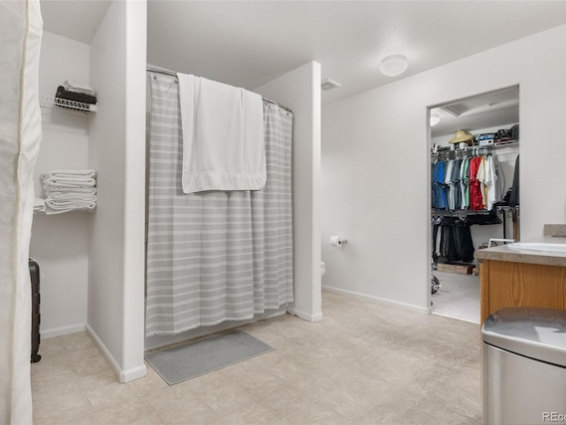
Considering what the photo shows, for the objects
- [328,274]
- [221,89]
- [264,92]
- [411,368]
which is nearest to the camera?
[411,368]

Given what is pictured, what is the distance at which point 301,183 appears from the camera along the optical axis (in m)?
2.90

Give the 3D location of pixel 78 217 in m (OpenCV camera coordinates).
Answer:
(-1.66, 0.04, 2.58)

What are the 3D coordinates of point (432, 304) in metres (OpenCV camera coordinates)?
(1.58, 0.97, 3.29)

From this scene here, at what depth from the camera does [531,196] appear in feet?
7.86

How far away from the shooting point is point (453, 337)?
2.42 meters

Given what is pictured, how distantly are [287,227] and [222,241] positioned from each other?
71 centimetres

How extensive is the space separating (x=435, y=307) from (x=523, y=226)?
1209 mm

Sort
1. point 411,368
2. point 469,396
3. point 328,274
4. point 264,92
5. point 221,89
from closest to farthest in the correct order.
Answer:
1. point 469,396
2. point 411,368
3. point 221,89
4. point 264,92
5. point 328,274

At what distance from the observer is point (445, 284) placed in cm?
425

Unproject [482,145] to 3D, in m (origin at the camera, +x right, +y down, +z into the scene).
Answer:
(2.81, -0.94, 4.35)

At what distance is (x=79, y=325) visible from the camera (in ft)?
8.39

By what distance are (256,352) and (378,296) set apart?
5.68ft

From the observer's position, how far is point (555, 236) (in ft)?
7.32

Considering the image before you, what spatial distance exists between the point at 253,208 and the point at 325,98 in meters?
1.93

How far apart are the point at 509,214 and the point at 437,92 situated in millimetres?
2896

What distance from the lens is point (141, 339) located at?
6.09 ft

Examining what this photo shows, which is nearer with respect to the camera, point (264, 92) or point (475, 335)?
point (475, 335)

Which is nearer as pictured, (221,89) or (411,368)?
(411,368)

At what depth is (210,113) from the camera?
7.53 feet

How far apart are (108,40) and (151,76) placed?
0.38 m

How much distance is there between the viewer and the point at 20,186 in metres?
0.37
